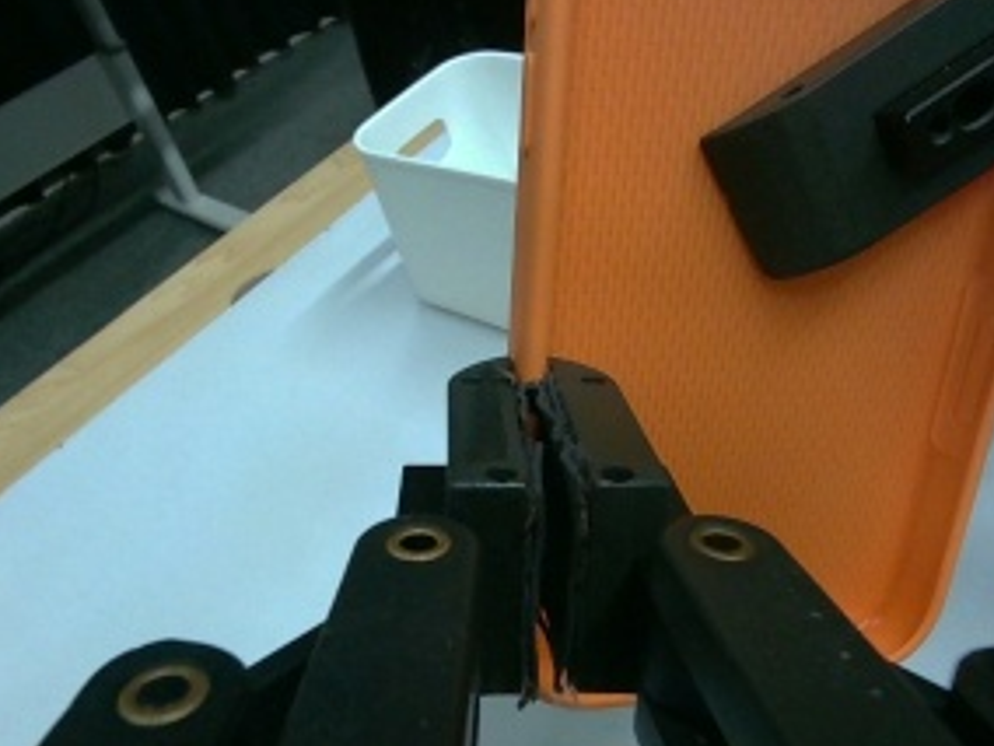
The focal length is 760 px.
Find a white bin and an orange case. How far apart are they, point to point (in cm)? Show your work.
White bin: at (432, 197), depth ≈ 32.7 cm
Orange case: at (813, 387), depth ≈ 12.0 cm
Difference in the image plane ≈ 10.8 cm
Depth difference = 32.7 - 12.0 = 20.7 cm
Total distance = sqrt(difference in the image plane^2 + depth difference^2) = sqrt(10.8^2 + 20.7^2) = 23.3 cm
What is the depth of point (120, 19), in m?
2.031
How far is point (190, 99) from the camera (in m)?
2.286
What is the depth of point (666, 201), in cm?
9.9
